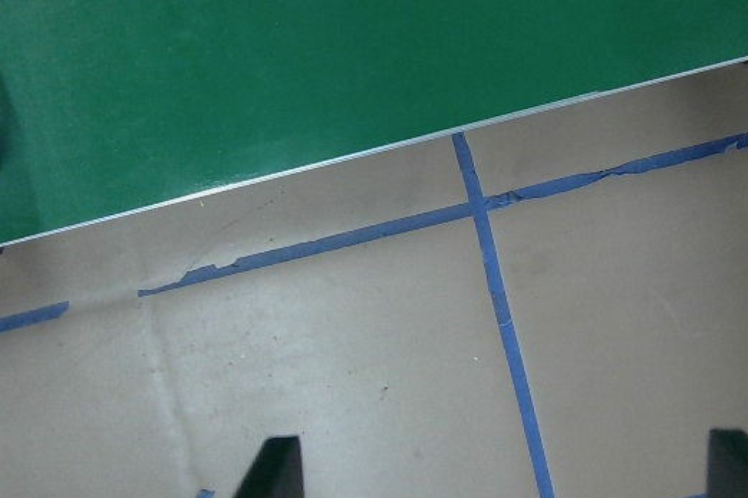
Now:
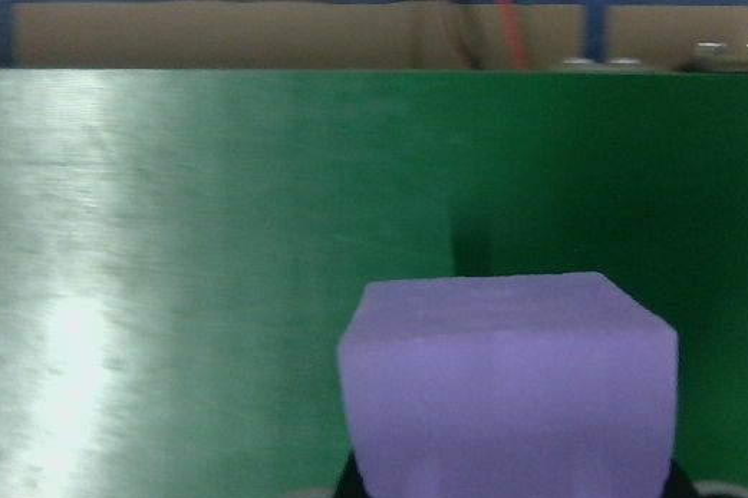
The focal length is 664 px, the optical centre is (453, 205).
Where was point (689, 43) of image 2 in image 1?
out of view
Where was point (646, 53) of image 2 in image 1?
out of view
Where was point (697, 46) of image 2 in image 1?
out of view
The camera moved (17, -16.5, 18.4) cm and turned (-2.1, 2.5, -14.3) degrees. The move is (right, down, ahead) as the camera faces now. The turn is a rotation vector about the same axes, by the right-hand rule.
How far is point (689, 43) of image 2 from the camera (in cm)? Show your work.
Same point in image 1: out of view, so can't triangulate
Depth by eye ≈ 25.9 cm
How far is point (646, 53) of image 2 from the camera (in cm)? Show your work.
Same point in image 1: out of view, so can't triangulate
Depth by eye ≈ 26.0 cm
